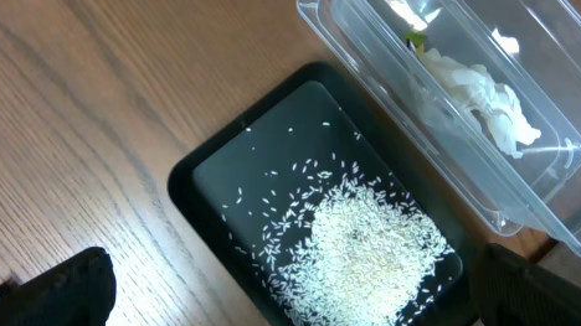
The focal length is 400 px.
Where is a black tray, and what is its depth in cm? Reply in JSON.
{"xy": [225, 169], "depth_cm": 38.7}
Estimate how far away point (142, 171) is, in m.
0.382
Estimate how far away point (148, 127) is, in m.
0.387
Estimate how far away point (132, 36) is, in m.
0.394
